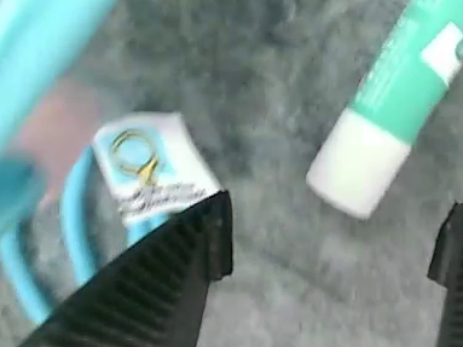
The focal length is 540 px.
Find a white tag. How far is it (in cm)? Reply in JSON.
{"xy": [155, 171], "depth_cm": 14.7}
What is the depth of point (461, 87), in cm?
15.2
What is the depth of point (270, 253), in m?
0.16
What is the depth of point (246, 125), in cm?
15.2
